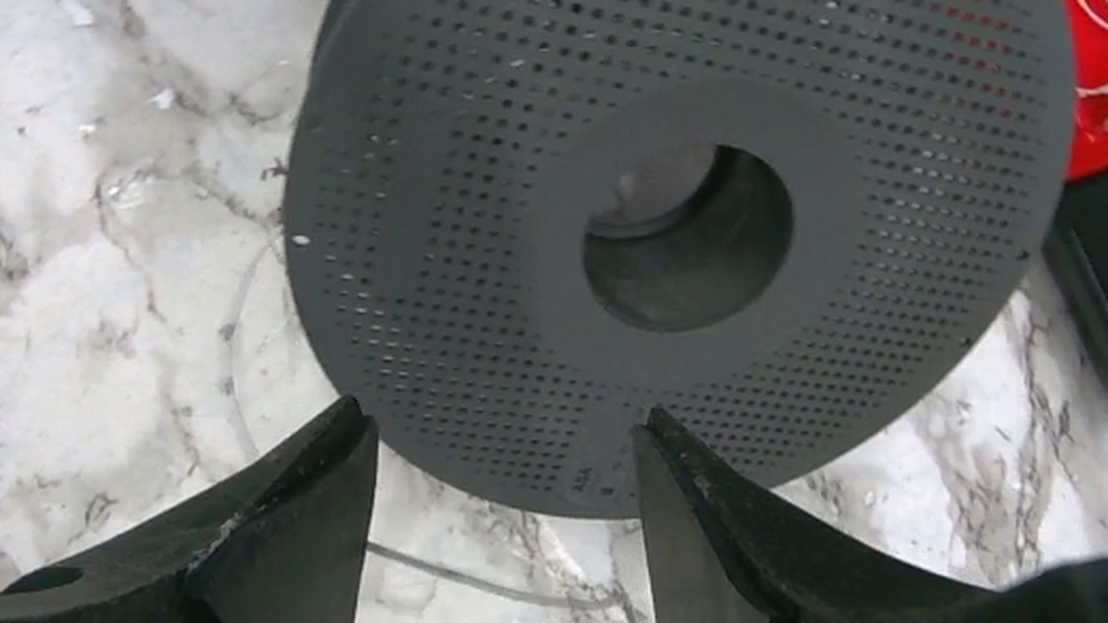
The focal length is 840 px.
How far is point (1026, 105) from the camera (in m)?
0.19
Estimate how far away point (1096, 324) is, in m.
0.32
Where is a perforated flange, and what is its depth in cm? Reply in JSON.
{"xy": [485, 228], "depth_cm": 19.7}
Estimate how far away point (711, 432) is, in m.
0.24
